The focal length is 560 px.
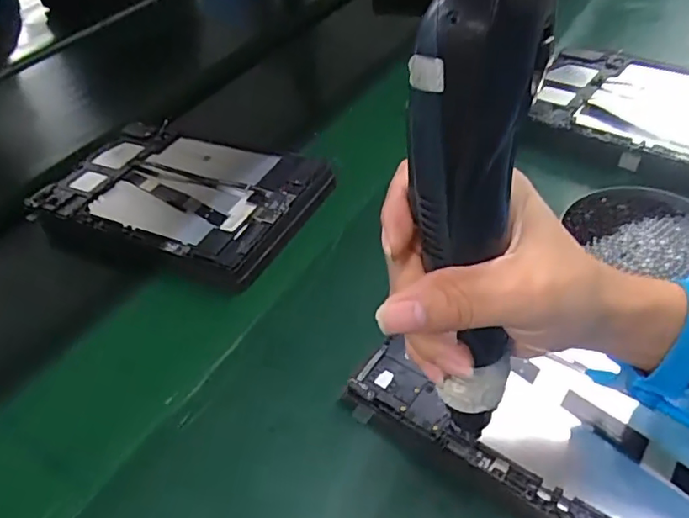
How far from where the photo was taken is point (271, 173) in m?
0.495

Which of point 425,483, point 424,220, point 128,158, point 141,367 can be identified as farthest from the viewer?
point 128,158

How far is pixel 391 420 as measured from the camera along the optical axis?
1.079 feet

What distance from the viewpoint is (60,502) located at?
0.329m

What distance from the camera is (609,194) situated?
1.418 ft

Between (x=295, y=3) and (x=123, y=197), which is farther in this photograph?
(x=295, y=3)

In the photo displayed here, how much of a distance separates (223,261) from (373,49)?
2.057 ft

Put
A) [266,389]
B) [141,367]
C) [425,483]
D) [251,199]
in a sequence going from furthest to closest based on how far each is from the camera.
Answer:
1. [251,199]
2. [141,367]
3. [266,389]
4. [425,483]

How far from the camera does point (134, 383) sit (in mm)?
396

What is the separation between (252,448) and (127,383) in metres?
0.117

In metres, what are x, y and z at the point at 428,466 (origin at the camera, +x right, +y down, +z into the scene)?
(0.048, 0.119, 0.324)

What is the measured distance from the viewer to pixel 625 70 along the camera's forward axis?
537mm

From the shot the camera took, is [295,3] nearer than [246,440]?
No

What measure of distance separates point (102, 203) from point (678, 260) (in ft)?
1.524

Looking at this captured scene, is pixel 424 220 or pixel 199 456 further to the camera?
pixel 199 456

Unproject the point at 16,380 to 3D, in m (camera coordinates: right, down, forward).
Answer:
(-0.288, 0.107, 0.496)

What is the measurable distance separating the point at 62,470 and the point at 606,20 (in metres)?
0.725

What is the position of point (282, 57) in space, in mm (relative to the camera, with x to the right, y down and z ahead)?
(-120, -389, 1089)

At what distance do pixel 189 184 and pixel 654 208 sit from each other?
15.05 inches

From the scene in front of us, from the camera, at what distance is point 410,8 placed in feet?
2.609

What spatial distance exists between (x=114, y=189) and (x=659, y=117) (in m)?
0.506

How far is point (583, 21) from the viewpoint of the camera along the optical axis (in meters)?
0.680

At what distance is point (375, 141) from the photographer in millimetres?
569
